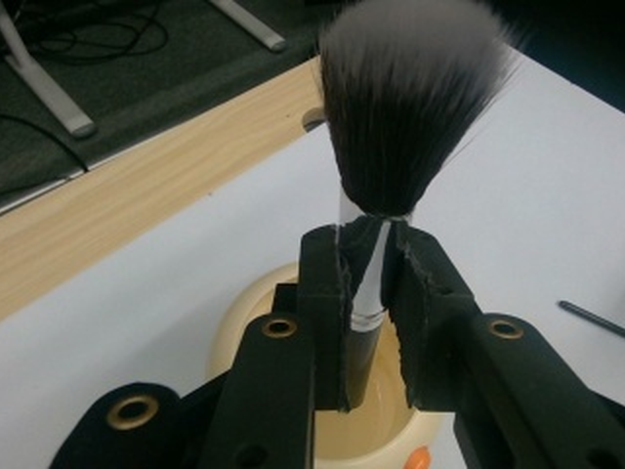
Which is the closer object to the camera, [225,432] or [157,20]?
[225,432]

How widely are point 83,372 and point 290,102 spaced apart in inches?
11.90

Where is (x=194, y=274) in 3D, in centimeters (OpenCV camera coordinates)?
(-8.2, 2.8, 30.0)

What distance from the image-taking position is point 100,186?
0.36 metres

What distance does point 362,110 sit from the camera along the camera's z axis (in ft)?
0.24

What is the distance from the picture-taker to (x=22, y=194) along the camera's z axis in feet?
3.98

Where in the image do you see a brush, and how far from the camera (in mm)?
(403, 147), 75 mm

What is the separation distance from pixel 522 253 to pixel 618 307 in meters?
0.08

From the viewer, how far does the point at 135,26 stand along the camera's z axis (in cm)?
156.0

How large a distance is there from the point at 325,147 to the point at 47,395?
0.878 feet

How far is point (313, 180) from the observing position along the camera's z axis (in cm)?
35.3

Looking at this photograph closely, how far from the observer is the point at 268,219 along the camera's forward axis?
0.33 m

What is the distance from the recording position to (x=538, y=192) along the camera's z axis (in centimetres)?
36.3

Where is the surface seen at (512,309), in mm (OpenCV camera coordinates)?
(145, 54, 300)

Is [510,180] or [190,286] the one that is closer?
[190,286]

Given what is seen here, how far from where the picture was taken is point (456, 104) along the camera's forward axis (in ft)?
0.23

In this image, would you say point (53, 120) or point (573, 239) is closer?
point (573, 239)

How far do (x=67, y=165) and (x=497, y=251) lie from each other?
1.30 m
